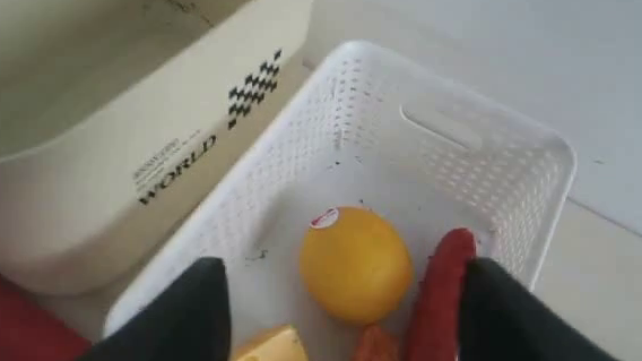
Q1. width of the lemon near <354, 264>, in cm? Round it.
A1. Probably around 6 centimeters.

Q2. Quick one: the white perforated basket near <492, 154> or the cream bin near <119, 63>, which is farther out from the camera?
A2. The cream bin is more distant.

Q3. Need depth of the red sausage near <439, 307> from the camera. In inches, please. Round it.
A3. 11 inches, roughly.

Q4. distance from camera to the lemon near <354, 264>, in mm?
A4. Close to 277 millimeters.

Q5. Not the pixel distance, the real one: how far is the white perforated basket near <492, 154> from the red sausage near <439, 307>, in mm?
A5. I'd say 96 millimeters.

